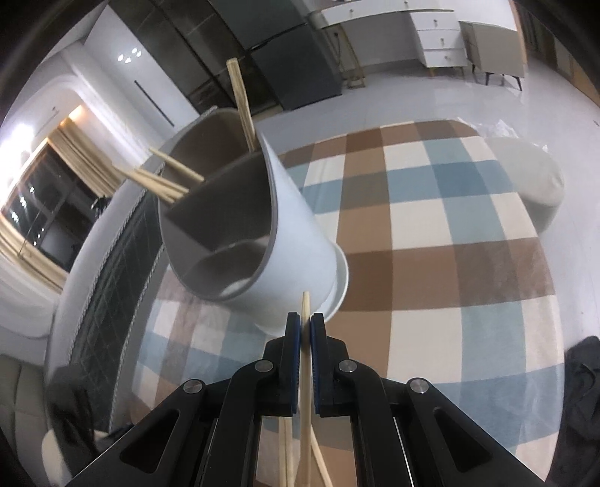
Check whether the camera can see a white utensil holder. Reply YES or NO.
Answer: YES
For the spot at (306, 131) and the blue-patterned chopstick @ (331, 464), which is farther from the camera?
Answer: can't see any blue-patterned chopstick
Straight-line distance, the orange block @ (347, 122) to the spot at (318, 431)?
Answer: not found
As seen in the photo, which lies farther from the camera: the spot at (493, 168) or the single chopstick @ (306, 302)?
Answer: the spot at (493, 168)
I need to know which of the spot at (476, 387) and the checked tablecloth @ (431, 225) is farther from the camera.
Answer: the checked tablecloth @ (431, 225)
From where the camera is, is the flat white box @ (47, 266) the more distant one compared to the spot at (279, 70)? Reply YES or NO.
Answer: can't see any flat white box
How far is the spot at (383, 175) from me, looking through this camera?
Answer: 27.9 centimeters
